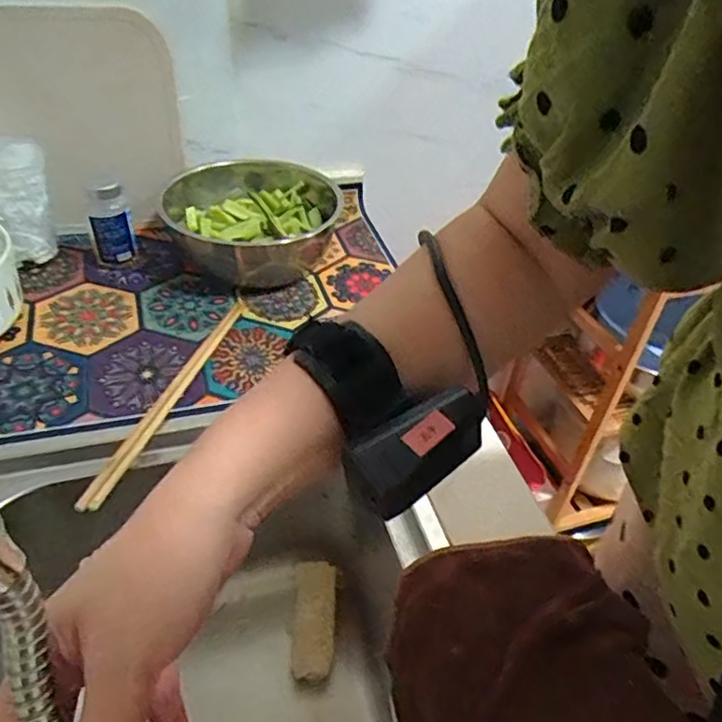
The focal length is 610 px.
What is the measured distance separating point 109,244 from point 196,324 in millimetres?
146

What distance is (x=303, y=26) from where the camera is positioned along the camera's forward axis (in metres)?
0.77

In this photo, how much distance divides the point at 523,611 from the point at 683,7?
1.207ft

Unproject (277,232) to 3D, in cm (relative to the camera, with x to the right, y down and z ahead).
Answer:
(-10.4, -16.0, 75.4)

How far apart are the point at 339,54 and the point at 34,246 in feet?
1.39

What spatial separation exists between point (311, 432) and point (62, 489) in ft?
1.12

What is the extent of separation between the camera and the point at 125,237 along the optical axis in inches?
27.28

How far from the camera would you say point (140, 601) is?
0.693 feet

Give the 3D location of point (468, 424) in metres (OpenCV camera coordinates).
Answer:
(0.049, 0.029, 0.280)

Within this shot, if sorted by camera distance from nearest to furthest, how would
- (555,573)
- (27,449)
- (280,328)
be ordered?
(555,573)
(27,449)
(280,328)

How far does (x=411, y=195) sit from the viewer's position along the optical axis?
0.87 meters

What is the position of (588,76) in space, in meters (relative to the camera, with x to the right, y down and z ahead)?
(0.084, -0.105, 0.223)

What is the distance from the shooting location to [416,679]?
0.43 m

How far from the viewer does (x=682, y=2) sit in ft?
0.66

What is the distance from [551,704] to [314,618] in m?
0.28

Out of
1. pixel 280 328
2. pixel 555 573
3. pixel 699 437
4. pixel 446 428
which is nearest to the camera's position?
pixel 446 428

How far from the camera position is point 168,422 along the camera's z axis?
534 mm

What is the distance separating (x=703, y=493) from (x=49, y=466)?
488 millimetres

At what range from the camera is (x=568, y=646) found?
16.11 inches

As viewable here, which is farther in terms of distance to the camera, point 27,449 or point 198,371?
point 198,371

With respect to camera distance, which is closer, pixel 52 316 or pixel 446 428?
pixel 446 428

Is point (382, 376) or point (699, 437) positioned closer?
point (382, 376)

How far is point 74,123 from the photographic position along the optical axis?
845mm
